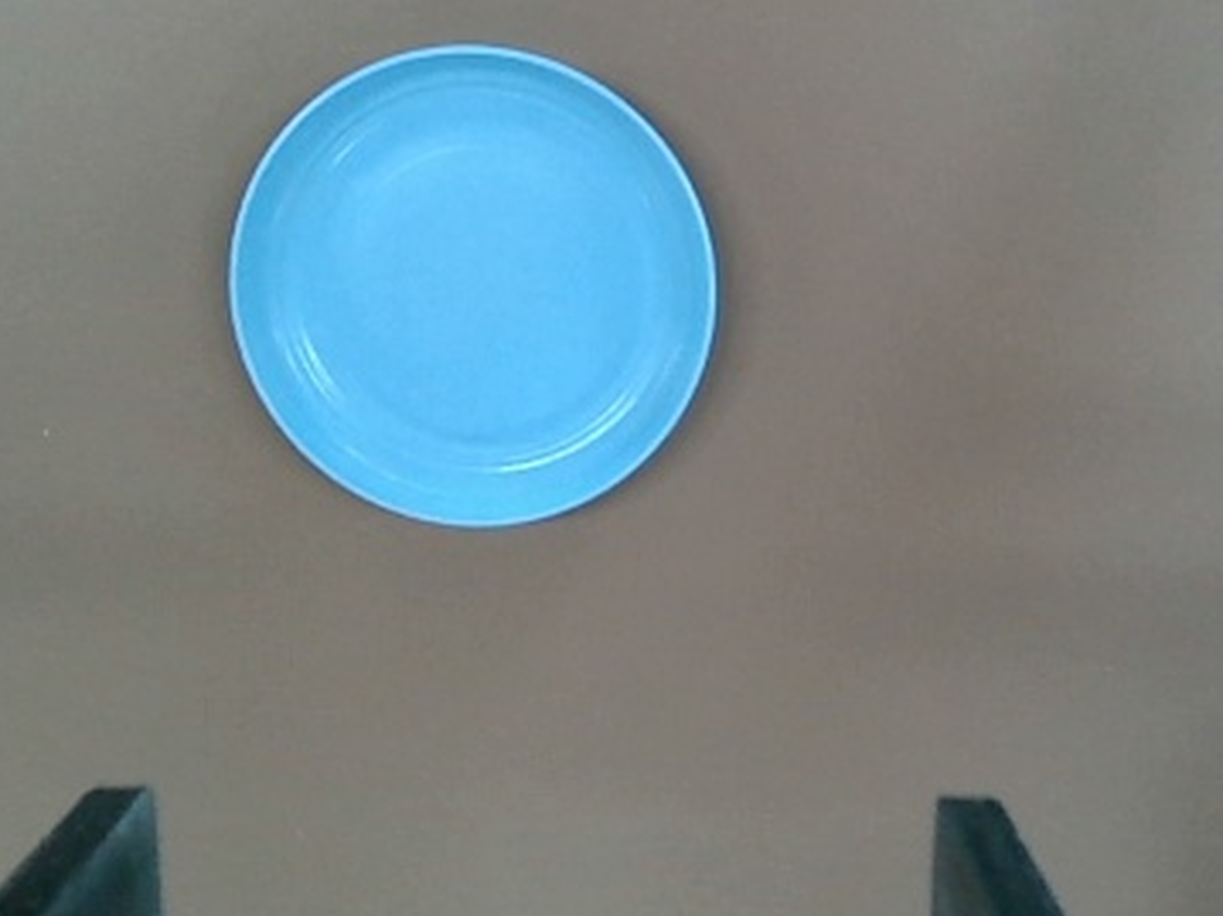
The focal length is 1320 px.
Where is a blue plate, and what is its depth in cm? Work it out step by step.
Pixel: (475, 250)
Edge pixels: (233, 287), (713, 287)
Span in the image = 713 - 233 = 480 px
True span ~ 20.2 cm
Depth = focal length * true span / span in the image = 1320 * 20.2 / 480 = 55.5 cm
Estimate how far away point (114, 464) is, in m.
0.583
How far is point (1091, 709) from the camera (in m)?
0.593
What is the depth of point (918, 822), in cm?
60.6
